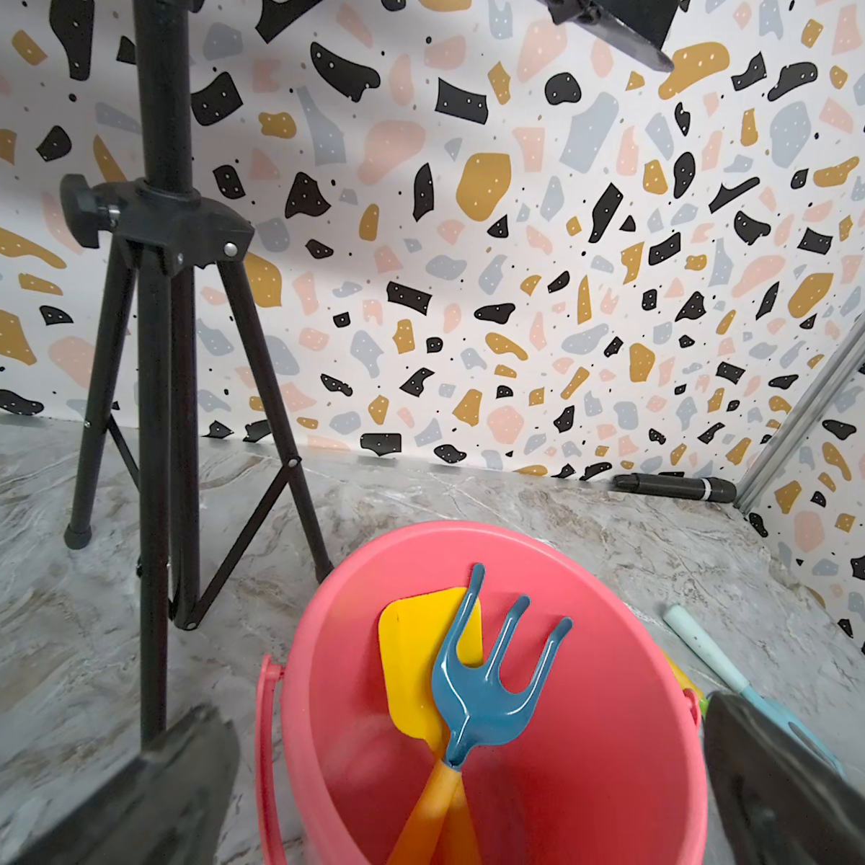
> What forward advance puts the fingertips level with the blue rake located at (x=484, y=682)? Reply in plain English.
The approach depth from the fingertips to the blue rake located at (x=484, y=682) is about 15.4 cm.
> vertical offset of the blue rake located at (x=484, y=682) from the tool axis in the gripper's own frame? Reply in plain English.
The up/down offset of the blue rake located at (x=484, y=682) from the tool axis, in the gripper frame, is 17.9 cm down.
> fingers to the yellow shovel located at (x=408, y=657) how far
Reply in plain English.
Distance from the fingertips to the yellow shovel located at (x=408, y=657): 23.4 cm.
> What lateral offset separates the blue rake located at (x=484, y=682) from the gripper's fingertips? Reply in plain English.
The left-right offset of the blue rake located at (x=484, y=682) with respect to the end effector is 0.9 cm to the right.
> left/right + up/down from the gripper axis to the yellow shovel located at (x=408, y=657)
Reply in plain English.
To line the gripper up with the yellow shovel located at (x=408, y=657) in its own frame, it should move 4.0 cm to the left and 16.5 cm down.
